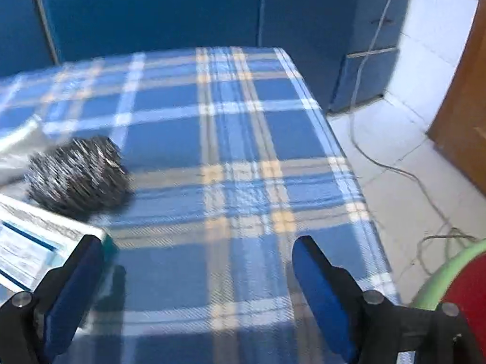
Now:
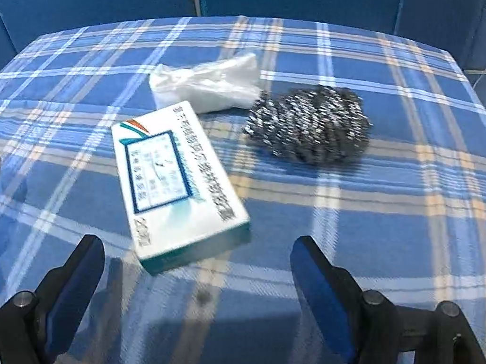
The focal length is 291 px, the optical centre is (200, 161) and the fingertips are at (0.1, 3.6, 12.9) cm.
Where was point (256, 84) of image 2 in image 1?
[37, 149]
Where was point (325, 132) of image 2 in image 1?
[72, 185]
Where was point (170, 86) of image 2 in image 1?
out of view
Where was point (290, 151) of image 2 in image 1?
[52, 205]
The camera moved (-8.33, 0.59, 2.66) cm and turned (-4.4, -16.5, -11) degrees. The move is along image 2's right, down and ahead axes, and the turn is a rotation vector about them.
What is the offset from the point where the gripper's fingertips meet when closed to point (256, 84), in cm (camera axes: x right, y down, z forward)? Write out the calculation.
Same point in image 1: (37, 149)
Lens distortion: too large to triangulate
Estimated depth: about 17.1 cm
Right of the camera: about 3.4 cm
Down from the camera: about -4.7 cm
Offset = (right, down, depth) - fingertips = (3.4, -4.7, 17.1) - (0.1, 3.6, 12.9) = (3.3, -8.3, 4.2) cm
Between the fingers? no
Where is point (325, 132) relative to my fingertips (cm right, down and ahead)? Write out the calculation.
Same point in image 1: (72, 185)
Lens distortion: too large to triangulate
Estimated depth: about 12.8 cm
Right of the camera: about 5.9 cm
Down from the camera: about -1.4 cm
Offset = (right, down, depth) - fingertips = (5.9, -1.4, 12.8) - (0.1, 3.6, 12.9) = (5.8, -5.0, -0.1) cm
Between the fingers? no
